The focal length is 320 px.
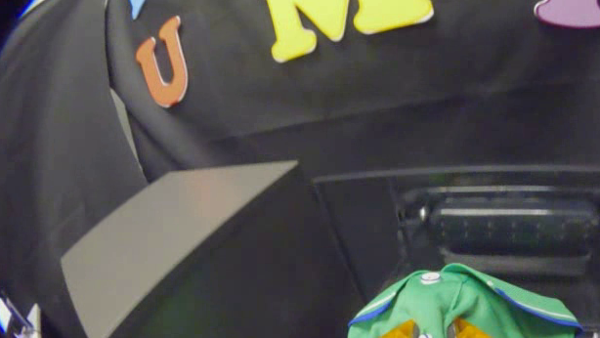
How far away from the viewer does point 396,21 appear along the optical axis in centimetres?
50.4

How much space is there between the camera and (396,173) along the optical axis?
0.816 ft

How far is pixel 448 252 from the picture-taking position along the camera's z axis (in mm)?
250

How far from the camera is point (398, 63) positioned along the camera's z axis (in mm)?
558

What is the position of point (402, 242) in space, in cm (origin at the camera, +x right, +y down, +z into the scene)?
(9.6, 8.2, 28.3)

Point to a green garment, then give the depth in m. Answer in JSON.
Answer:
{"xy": [488, 311], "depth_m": 0.109}

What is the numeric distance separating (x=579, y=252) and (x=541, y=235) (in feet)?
0.140

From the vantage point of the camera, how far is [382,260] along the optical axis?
314mm

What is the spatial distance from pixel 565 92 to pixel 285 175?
1.744ft

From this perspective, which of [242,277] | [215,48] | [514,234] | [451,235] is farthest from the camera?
[215,48]

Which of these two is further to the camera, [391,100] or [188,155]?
[188,155]

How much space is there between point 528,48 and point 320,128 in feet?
1.593

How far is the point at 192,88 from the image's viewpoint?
88.9 cm

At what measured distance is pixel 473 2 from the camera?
42.3cm

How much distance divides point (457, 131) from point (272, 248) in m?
0.465

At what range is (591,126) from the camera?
0.417 m

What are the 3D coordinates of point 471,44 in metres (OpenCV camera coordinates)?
(0.281, -0.272, 0.470)

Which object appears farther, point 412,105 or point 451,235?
point 412,105
